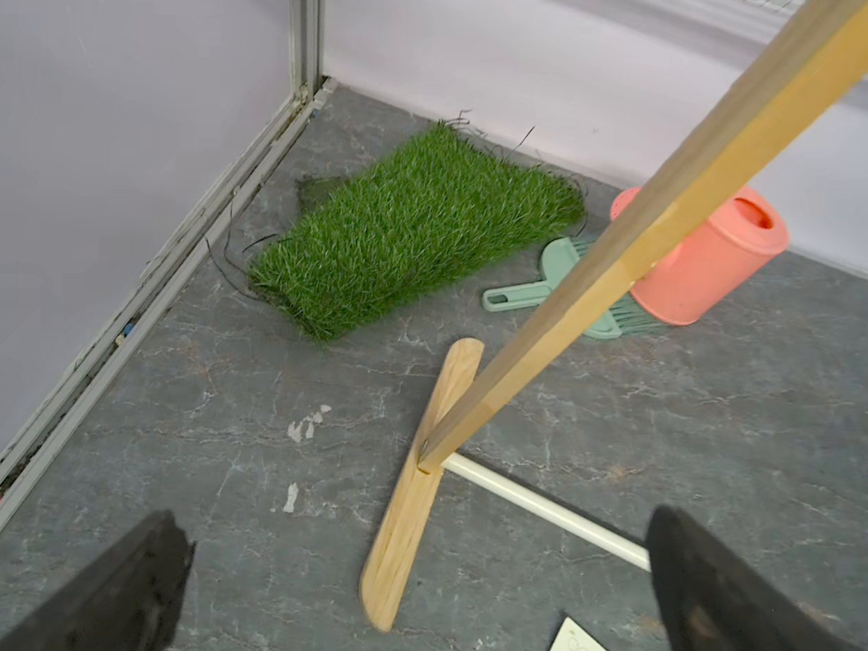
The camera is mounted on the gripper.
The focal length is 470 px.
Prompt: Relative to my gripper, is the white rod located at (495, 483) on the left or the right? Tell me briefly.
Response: Right, that's it.

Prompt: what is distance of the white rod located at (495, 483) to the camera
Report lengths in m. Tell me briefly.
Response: Estimated at 0.362 metres.

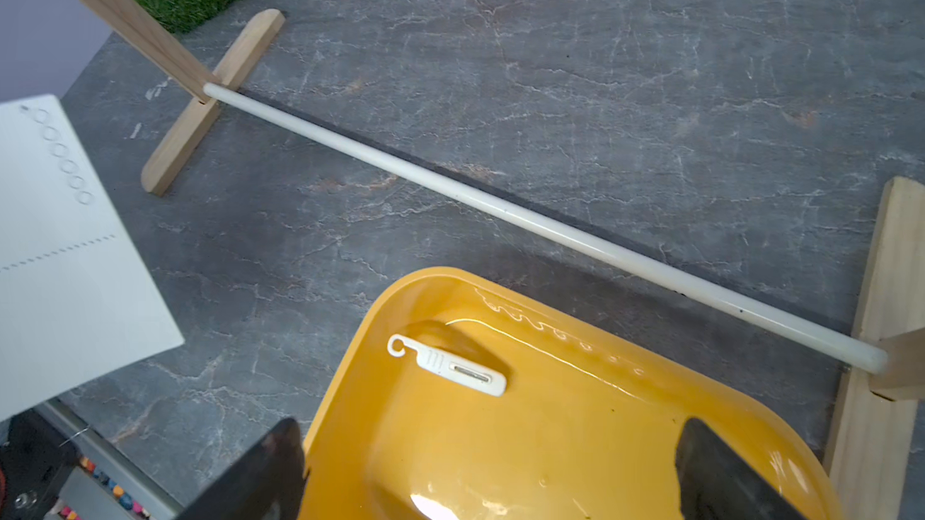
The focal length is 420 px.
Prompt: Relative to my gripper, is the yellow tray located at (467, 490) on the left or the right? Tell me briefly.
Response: Left, that's it.

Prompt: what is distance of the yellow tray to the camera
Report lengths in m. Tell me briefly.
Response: Estimated at 0.262 metres.

